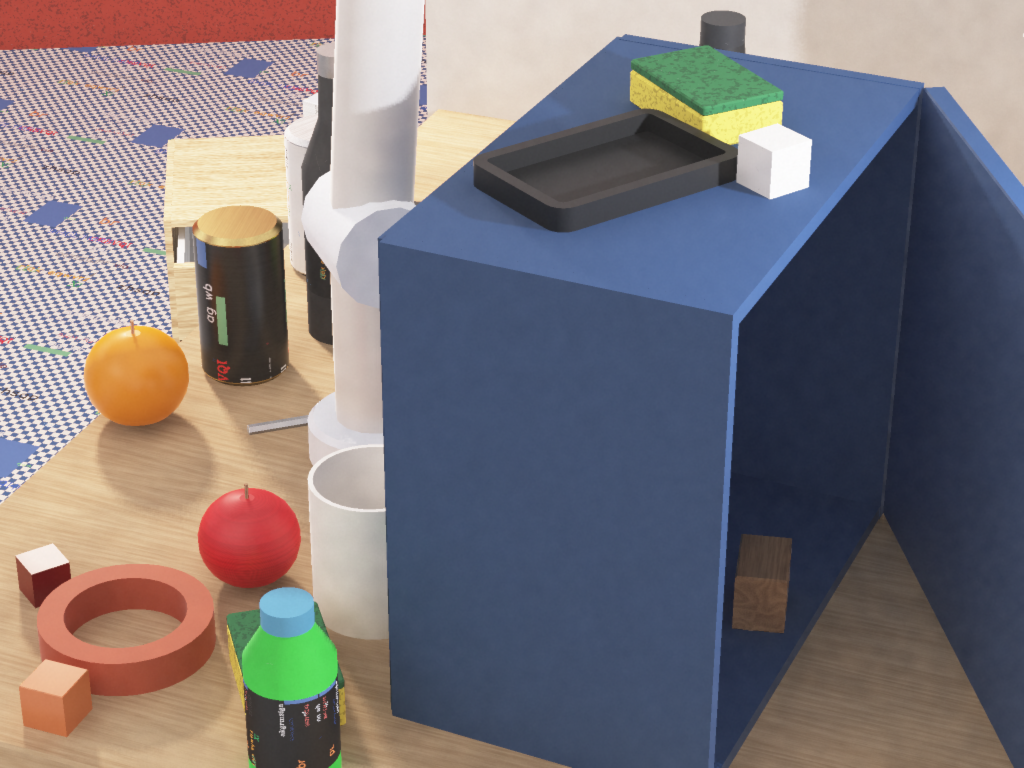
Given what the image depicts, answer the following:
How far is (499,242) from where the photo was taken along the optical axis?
1242mm

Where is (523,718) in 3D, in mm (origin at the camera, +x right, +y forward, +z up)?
(7, 1349, -193)

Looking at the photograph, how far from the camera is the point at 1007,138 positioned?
6.625 feet

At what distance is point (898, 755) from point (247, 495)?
0.44 m

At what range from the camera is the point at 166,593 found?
147.6cm

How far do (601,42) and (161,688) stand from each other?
912 mm

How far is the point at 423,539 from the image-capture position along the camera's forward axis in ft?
4.33

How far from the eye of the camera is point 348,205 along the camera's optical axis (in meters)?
1.54

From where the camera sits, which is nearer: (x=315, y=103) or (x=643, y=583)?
(x=643, y=583)

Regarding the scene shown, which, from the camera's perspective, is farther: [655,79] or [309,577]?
[309,577]

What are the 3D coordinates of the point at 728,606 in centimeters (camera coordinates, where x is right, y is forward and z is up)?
(13.7, 147.6, -14.1)

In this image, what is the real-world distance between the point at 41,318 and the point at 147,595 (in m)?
2.38

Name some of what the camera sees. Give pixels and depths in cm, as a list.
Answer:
- cube [55,698]: 136.2 cm

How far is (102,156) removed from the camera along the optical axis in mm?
4360

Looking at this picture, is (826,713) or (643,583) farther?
(826,713)

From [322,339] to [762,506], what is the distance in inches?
15.94

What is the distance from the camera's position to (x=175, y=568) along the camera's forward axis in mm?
1531

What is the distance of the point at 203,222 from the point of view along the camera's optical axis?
1710 mm
